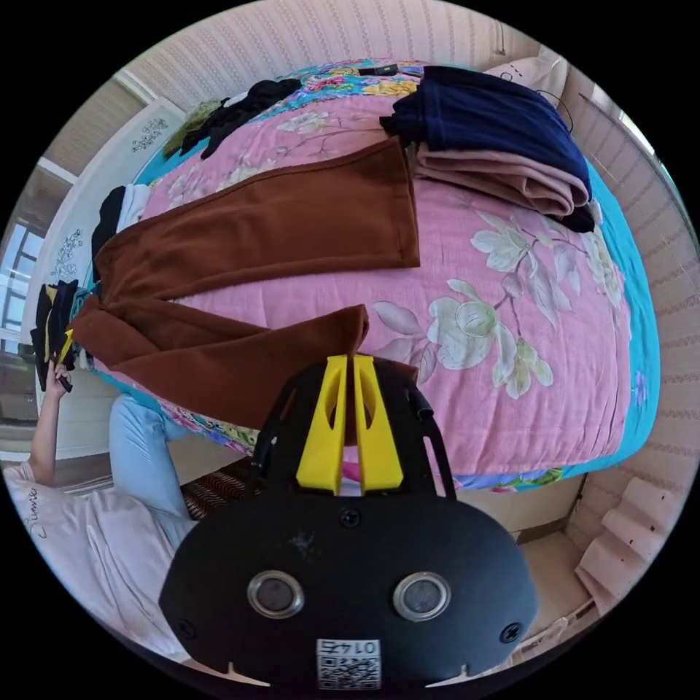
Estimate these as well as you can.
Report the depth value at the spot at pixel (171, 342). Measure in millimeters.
234 millimeters

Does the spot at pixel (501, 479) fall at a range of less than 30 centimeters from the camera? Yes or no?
yes

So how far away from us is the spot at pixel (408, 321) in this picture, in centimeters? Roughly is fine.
19 centimeters

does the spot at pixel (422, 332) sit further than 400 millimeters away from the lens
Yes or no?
no

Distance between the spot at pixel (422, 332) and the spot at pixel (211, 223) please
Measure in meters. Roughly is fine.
0.37 meters

